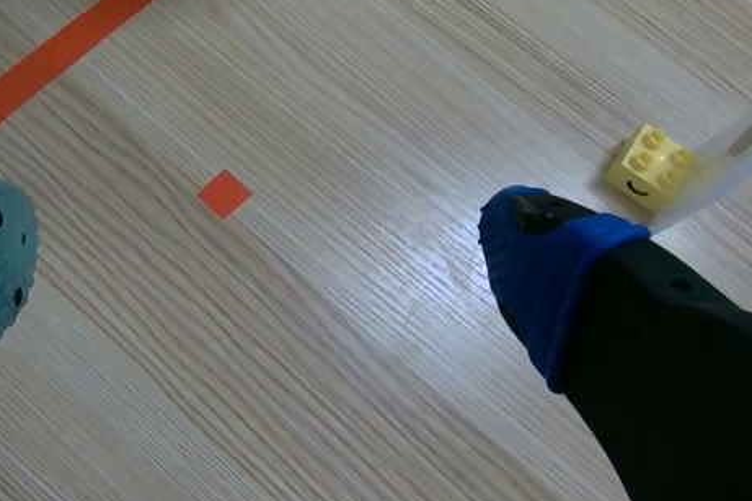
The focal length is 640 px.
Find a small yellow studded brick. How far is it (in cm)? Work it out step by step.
Position in the image: (651, 167)
Endpoints: (622, 148), (680, 187)
Span in pixels = sqrt((680 - 622)^2 + (187 - 148)^2) = 70 px
True span ≈ 3.6 cm
Distance = focal length * true span / span in pixels = 640 * 3.6 / 70 = 32.9 cm
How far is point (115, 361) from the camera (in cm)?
28.3
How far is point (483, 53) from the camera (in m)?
0.372
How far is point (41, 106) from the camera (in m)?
0.321
